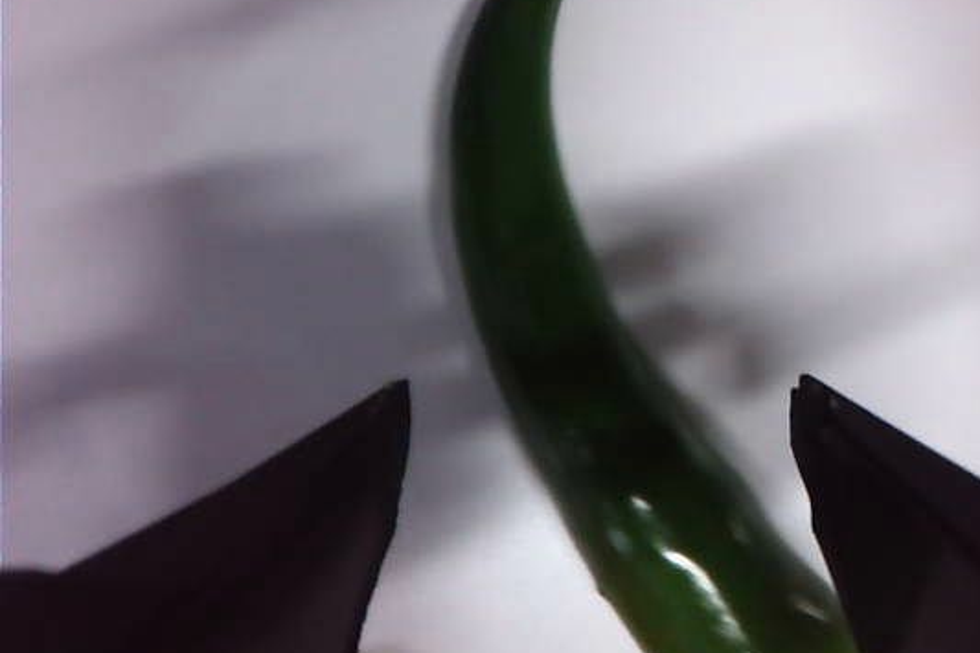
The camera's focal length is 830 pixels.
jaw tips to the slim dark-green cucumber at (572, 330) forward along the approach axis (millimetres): 18
